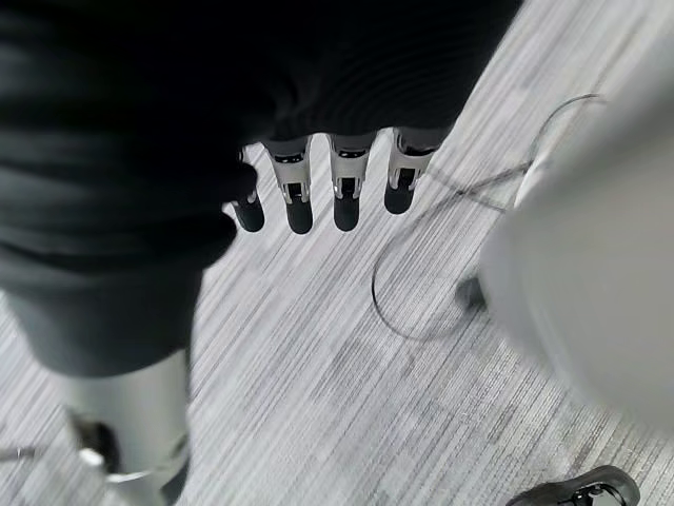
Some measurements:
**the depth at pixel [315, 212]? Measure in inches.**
28.4

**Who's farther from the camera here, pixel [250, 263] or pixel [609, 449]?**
pixel [250, 263]

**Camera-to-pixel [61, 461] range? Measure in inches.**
31.9

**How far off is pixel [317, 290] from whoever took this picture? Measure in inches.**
27.0

